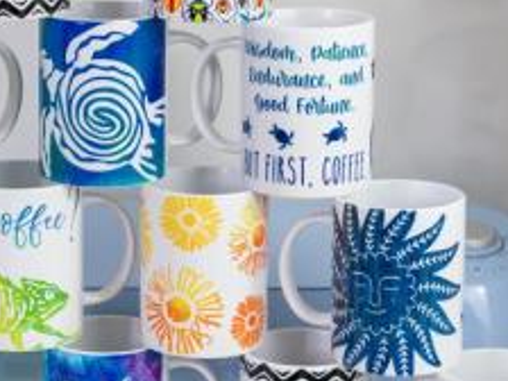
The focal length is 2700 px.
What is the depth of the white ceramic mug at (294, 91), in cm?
173.0
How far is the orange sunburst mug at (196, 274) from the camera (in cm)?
175.9
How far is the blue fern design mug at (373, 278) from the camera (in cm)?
173.0
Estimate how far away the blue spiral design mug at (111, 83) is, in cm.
174.7
